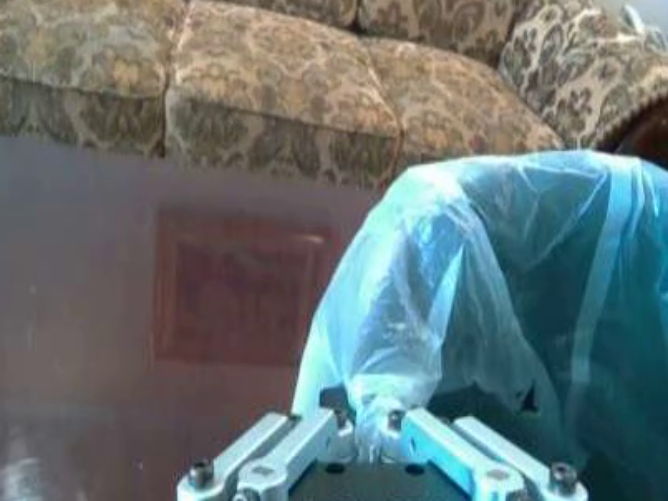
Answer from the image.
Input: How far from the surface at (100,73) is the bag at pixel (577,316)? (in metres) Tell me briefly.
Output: My estimate is 1.11 m.
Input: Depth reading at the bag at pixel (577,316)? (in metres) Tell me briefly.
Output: Somewhere near 0.29 m.
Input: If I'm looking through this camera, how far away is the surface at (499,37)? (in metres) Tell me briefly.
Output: Roughly 1.81 m from the viewpoint.
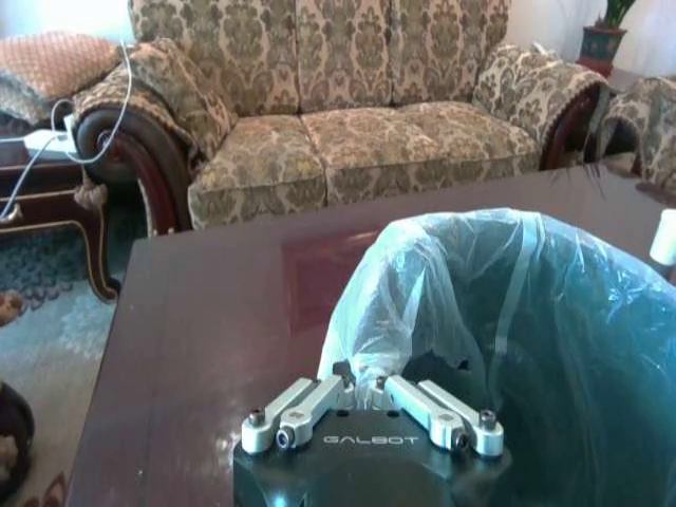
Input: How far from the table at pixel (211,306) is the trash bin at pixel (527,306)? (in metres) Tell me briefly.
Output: My estimate is 0.62 m.
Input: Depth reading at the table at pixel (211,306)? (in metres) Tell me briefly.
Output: Somewhere near 0.73 m.
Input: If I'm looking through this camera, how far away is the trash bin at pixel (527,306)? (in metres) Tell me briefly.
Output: Roughly 0.29 m from the viewpoint.
